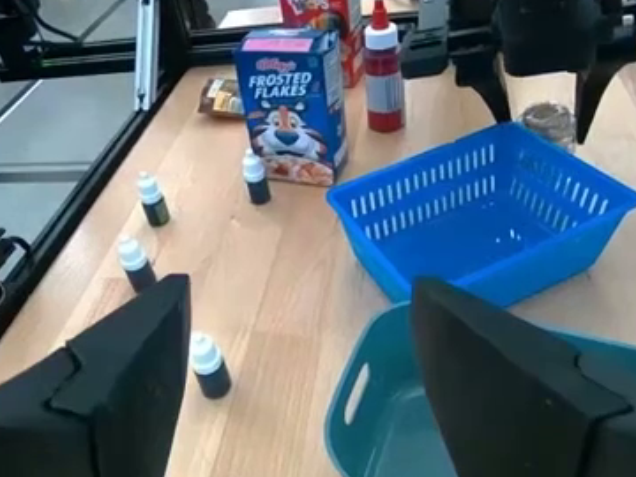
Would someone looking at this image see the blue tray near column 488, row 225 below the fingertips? No
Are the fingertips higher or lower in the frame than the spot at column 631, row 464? Higher
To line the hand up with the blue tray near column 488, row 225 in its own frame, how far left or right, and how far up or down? Right: 6.2 in / down: 4.1 in
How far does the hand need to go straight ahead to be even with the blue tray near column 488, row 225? ~11.2 in
